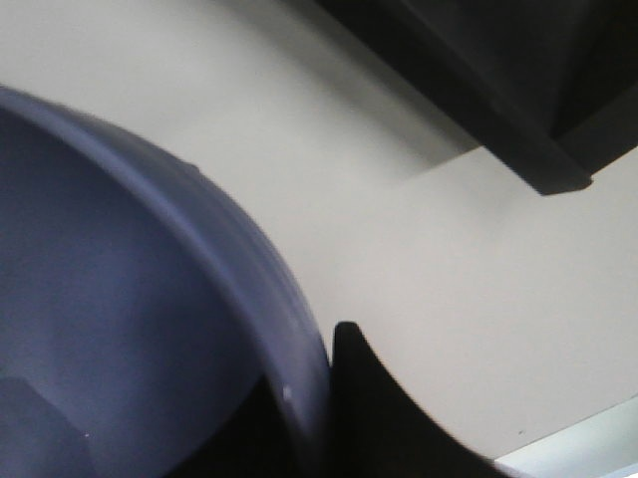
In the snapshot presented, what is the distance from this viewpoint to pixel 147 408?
0.156 meters

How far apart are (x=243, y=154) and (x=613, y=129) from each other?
21.8cm

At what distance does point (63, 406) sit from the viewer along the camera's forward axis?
159 mm

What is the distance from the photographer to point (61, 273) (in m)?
0.157

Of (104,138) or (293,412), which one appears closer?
(293,412)

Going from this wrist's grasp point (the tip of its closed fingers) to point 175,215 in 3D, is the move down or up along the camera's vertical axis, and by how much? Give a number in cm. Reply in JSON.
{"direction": "up", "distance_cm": 3.4}

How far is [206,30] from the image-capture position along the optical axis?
27.2cm

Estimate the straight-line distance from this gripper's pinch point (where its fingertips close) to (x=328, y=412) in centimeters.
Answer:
2.6

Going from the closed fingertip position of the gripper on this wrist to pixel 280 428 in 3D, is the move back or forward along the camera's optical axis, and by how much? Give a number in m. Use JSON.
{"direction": "back", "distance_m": 0.044}

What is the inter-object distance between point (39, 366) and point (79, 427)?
0.077 feet

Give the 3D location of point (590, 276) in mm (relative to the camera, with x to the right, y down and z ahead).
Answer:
(249, 44, 459)

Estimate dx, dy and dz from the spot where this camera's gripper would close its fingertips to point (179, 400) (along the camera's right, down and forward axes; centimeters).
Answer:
(-4.5, 2.2, 3.6)

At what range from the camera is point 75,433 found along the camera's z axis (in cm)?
15.9

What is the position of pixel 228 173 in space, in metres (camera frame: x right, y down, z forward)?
(-0.066, -0.038, 0.340)

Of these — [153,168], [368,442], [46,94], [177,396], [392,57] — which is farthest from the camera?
[46,94]

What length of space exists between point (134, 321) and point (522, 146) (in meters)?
0.211

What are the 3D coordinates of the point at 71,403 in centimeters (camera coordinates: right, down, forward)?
(-8.2, 5.7, 16.0)

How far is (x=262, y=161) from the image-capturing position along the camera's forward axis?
1.102 ft

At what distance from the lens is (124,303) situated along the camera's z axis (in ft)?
0.511

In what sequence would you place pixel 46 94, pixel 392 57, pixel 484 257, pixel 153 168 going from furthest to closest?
pixel 484 257, pixel 46 94, pixel 392 57, pixel 153 168

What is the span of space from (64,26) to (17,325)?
0.589 feet

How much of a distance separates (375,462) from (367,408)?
0.014 metres

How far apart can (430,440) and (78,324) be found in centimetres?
13.1

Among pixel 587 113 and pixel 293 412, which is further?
pixel 587 113

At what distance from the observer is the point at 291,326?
3.99 inches

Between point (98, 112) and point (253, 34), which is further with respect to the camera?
point (98, 112)

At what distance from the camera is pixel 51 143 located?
0.451 ft
